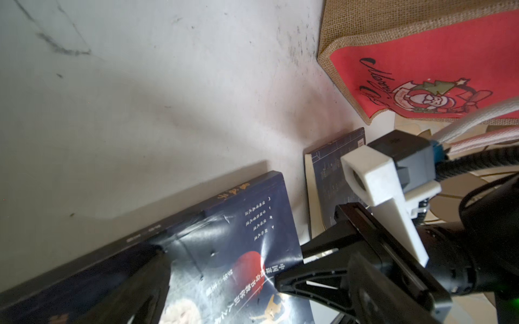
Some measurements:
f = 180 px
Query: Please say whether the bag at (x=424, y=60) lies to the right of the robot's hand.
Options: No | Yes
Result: Yes
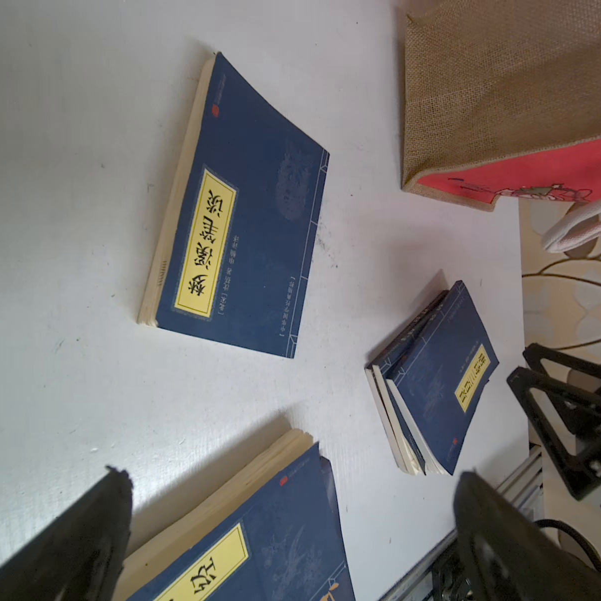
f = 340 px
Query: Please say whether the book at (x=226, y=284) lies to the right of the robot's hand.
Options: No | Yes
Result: No
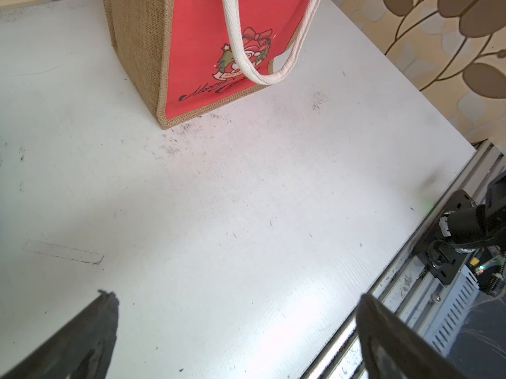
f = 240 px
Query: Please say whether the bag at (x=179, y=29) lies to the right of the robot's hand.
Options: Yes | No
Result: No
